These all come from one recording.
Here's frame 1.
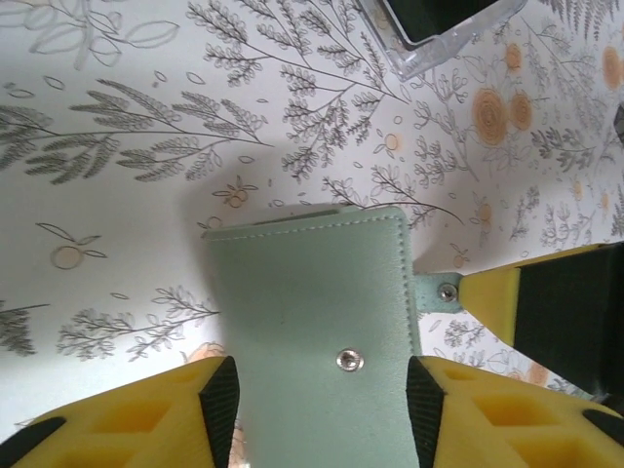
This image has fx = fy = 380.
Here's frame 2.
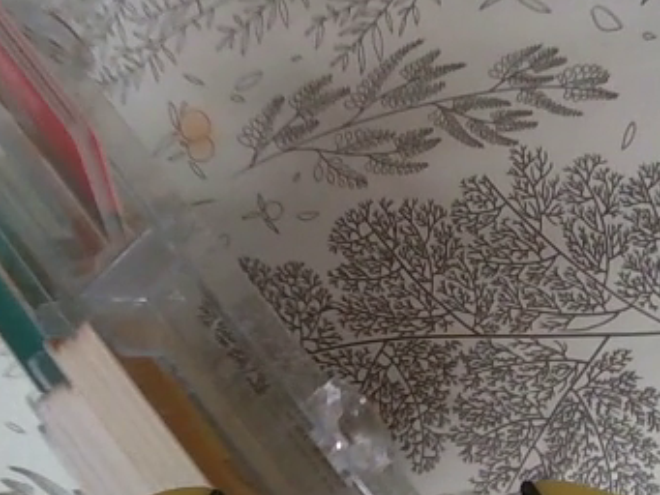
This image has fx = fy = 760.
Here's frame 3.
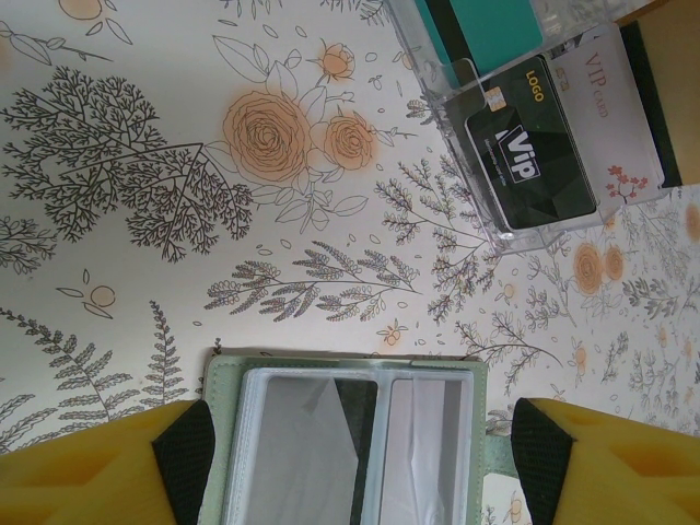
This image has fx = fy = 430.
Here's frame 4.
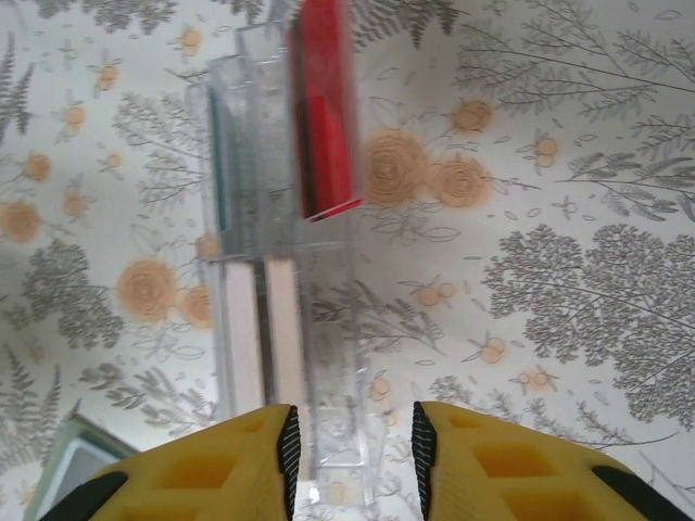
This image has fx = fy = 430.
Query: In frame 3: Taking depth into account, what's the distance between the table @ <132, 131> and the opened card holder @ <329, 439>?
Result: 147 mm
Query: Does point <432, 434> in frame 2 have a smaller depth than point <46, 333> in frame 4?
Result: yes
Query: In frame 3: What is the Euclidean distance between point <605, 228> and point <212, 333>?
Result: 313 mm
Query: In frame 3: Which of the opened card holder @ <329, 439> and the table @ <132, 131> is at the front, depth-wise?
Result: the table
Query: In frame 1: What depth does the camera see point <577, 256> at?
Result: 148 mm
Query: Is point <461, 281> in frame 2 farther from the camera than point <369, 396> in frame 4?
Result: no
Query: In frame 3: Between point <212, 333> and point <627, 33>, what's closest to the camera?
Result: point <212, 333>
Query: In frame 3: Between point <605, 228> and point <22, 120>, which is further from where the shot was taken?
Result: point <605, 228>
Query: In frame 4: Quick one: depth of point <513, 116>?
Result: 240 mm
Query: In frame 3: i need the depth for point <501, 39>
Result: 215 mm
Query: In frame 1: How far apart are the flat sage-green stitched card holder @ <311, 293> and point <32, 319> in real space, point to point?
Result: 92 mm
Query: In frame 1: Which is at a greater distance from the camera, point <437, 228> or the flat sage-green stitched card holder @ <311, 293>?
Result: point <437, 228>
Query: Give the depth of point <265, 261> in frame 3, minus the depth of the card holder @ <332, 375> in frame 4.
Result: -75 mm
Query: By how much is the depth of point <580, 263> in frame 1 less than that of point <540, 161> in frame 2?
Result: 57 mm
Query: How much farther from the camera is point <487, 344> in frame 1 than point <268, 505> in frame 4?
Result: 193 mm
